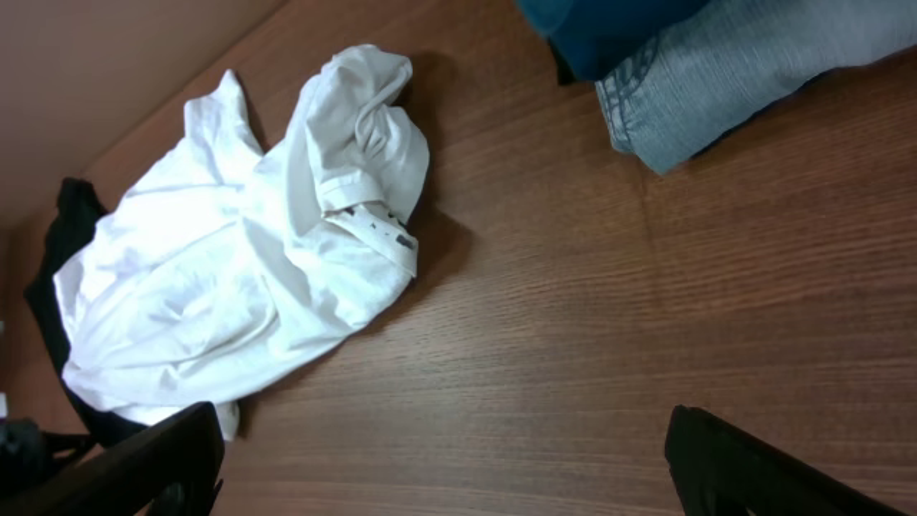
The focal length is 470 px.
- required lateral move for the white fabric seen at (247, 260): left
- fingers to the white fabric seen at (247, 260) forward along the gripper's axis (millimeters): 289
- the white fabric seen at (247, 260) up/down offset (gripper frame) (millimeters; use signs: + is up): -97
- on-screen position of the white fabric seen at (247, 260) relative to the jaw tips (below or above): above
